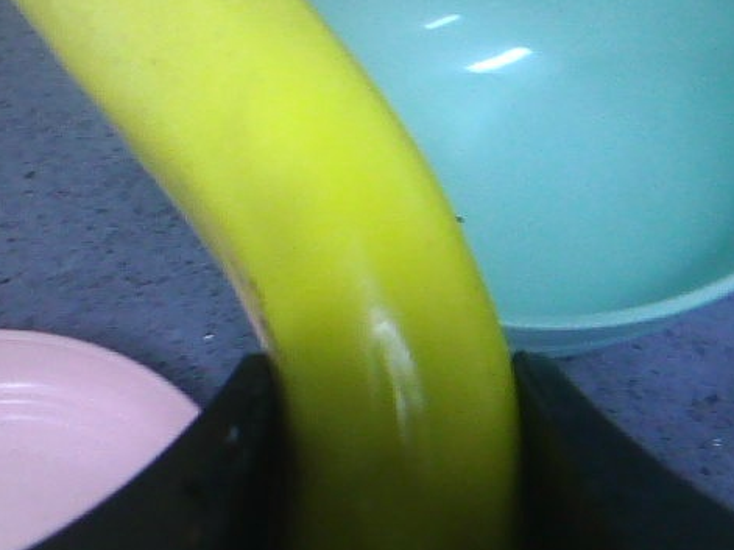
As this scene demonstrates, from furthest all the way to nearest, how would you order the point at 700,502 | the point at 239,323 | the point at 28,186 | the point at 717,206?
the point at 28,186 → the point at 239,323 → the point at 717,206 → the point at 700,502

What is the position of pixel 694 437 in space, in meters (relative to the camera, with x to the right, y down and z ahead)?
(0.111, 0.055, 0.263)

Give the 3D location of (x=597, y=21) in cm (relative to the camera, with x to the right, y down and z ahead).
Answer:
(9.4, -10.3, 30.5)

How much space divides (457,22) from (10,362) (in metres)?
0.214

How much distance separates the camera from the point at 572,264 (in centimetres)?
27.5

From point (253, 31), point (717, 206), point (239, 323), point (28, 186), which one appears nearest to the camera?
point (253, 31)

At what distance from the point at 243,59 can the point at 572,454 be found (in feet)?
0.210

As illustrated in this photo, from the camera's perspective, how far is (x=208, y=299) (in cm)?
27.9

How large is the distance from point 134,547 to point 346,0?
0.257 meters

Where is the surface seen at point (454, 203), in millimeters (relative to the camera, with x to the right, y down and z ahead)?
(34, -28, 293)

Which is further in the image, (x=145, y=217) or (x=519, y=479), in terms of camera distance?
(x=145, y=217)

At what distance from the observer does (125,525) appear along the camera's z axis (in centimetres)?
7.3

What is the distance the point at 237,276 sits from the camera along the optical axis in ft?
0.338

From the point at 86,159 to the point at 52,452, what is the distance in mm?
116

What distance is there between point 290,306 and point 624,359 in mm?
206

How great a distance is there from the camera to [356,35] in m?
0.301

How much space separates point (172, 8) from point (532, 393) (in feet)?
0.229

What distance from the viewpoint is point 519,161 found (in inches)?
11.99

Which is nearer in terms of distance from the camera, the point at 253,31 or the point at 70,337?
the point at 253,31

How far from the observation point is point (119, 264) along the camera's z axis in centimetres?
28.5

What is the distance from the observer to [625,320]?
0.615ft

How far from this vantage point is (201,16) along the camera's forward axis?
0.338ft

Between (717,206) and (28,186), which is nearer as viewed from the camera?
(717,206)
